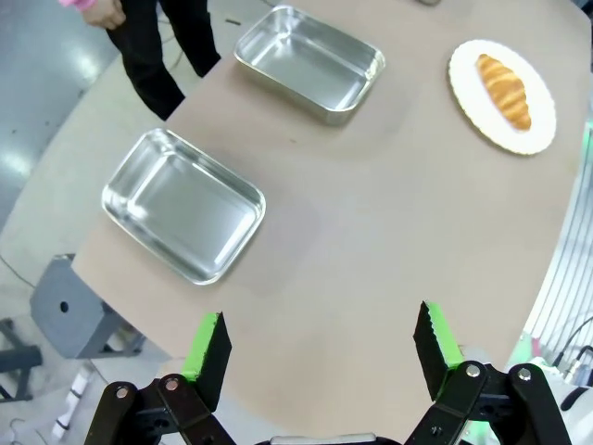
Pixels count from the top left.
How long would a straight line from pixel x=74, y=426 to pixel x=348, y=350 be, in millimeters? Around 1561 mm
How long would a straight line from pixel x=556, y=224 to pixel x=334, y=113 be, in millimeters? Around 399 mm
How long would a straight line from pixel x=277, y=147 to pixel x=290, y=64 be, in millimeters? Around 135 mm
